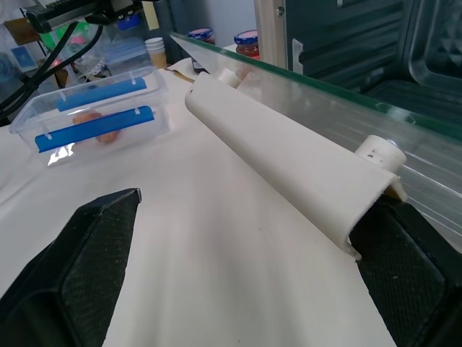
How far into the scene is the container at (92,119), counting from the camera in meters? Roughly 0.353 meters.
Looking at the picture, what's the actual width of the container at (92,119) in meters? Roughly 0.171 meters.
